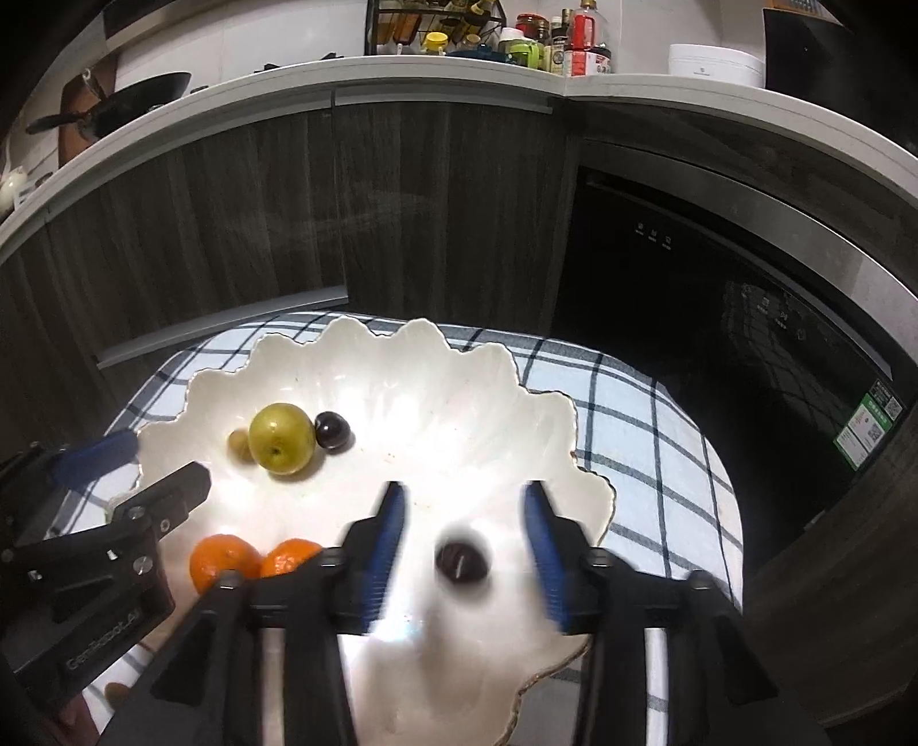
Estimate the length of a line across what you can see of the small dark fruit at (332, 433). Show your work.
Physical size ≈ 2.9 cm
Endpoints: (332, 412), (332, 453)
Size in the image = 453 - 412 = 41 px
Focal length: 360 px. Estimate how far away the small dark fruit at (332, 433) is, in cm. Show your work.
Depth = focal length * physical size / size in the image = 360 * 2.9 / 41 = 25.5 cm
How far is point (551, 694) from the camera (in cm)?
13.2
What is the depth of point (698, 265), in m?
0.348
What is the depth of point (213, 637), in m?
0.045
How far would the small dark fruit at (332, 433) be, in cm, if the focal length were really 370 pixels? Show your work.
Depth = focal length * physical size / size in the image = 370 * 2.9 / 41 = 26.2 cm
